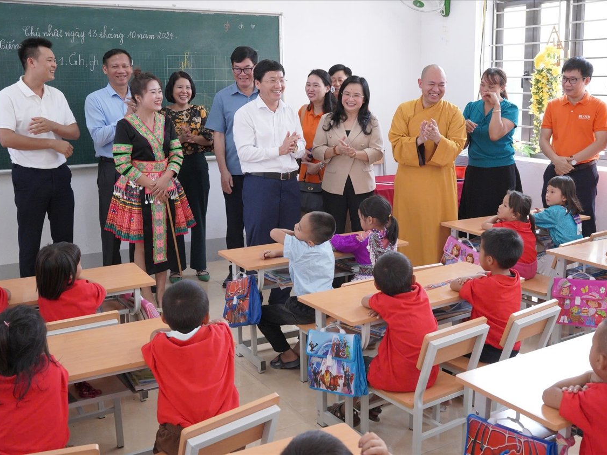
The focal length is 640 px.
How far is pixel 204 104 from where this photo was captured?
594 cm

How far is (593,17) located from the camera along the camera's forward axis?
227 inches

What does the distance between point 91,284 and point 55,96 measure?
80.7 inches

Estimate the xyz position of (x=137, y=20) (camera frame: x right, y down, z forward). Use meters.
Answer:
(-1.41, -1.77, 5.54)

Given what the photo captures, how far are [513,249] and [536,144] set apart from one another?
378cm

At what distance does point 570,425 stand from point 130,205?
3206 millimetres

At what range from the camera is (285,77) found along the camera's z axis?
624 cm

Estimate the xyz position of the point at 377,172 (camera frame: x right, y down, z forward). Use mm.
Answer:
(819, -608, 6981)

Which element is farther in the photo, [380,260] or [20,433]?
[380,260]

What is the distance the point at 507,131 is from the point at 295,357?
242cm

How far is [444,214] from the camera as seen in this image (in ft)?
15.7

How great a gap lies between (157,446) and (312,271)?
1367 mm

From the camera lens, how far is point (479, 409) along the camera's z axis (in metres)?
2.19

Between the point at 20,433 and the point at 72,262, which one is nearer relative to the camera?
the point at 20,433

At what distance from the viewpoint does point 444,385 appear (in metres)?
2.67

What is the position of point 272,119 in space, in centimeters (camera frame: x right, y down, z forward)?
(-21, -74, 440)

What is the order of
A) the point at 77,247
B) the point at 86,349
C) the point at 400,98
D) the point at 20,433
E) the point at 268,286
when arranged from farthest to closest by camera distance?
the point at 400,98
the point at 268,286
the point at 77,247
the point at 86,349
the point at 20,433

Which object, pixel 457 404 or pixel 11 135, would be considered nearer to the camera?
pixel 457 404

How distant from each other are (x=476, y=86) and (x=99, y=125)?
3884mm

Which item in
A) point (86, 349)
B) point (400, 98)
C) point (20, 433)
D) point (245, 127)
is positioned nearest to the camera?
point (20, 433)

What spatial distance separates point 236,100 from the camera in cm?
502

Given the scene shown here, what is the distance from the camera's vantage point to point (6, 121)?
4.30 m

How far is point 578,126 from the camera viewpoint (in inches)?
192
